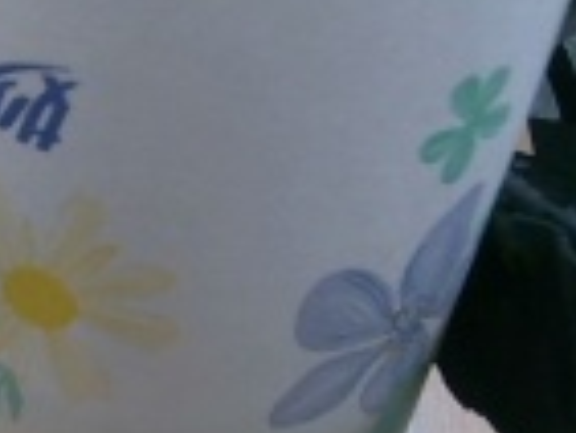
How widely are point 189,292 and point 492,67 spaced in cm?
2.6

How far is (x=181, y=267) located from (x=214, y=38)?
1.9cm

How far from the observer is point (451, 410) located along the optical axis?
237mm

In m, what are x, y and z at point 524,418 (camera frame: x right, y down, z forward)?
(0.022, 0.020, 0.096)

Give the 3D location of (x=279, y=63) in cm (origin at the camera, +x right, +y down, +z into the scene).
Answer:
(-0.1, -1.0, 5.7)

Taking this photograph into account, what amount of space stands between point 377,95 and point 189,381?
0.028m

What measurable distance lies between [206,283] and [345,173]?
0.043 feet

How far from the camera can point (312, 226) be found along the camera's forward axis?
6.6cm

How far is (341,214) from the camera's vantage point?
0.219 feet

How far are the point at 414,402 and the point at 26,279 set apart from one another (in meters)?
0.044

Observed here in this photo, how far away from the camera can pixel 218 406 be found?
0.075 m

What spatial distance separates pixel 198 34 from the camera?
0.180ft

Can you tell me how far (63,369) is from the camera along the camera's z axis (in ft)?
0.237

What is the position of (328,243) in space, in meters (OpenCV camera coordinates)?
(0.003, 0.002, 0.068)

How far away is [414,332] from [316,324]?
0.012 m

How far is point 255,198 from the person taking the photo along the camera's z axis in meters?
0.063

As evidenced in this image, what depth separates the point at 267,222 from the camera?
2.56 inches

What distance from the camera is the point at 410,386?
89 millimetres
